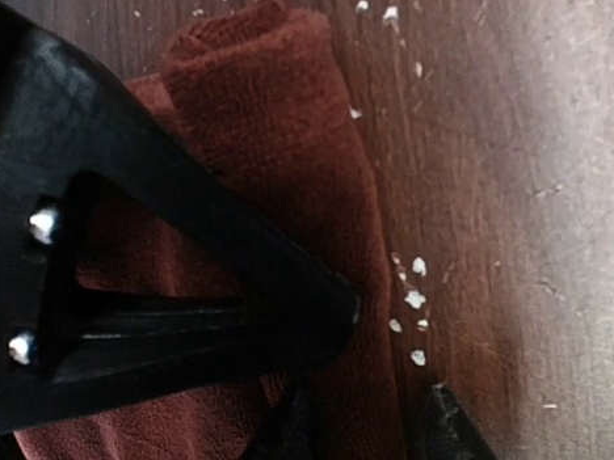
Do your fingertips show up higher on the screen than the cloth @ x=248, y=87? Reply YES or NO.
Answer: NO.
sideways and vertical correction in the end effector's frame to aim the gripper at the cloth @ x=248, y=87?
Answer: Left: 2.7 cm, then up: 6.6 cm.
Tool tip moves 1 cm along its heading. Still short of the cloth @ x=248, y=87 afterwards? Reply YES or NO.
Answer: YES.
